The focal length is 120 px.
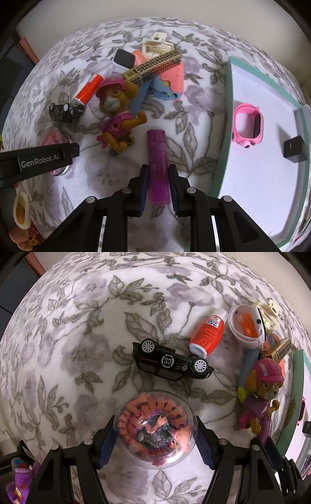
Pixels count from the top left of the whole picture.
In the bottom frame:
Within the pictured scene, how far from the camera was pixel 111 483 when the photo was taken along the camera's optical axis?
0.588 ft

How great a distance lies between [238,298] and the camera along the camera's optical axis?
230 mm

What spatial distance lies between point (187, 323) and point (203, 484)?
1.114 feet

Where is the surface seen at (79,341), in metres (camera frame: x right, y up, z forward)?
(-0.182, 0.090, 0.247)

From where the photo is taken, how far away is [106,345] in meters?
0.236

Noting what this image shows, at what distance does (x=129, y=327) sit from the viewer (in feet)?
0.781

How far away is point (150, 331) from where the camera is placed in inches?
9.07

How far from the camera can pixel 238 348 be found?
0.209 metres

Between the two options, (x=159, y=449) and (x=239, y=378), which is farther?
(x=239, y=378)

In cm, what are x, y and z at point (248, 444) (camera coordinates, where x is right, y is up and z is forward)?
(19.5, -13.3, 17.2)

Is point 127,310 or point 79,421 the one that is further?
point 127,310

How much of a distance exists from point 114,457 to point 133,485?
0.078 metres

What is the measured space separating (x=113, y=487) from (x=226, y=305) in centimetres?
50.0

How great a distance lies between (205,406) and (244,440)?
121 mm

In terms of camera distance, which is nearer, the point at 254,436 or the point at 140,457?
the point at 140,457

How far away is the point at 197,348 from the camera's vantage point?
0.618 feet

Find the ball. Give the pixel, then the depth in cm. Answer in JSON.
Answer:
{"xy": [155, 428], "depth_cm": 9.0}

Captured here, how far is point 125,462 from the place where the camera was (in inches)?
7.43
